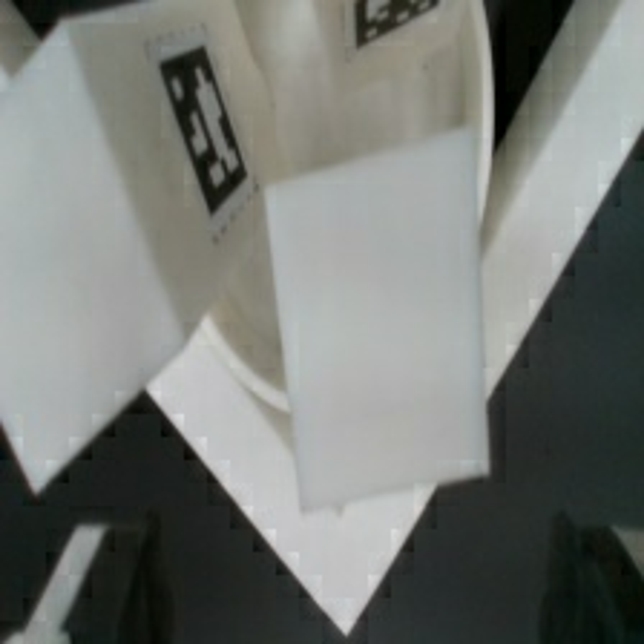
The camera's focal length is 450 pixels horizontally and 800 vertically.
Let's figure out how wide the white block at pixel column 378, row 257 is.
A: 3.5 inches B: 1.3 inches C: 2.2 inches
B: 1.3 inches
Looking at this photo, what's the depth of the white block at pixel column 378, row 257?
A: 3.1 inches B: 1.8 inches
A: 3.1 inches
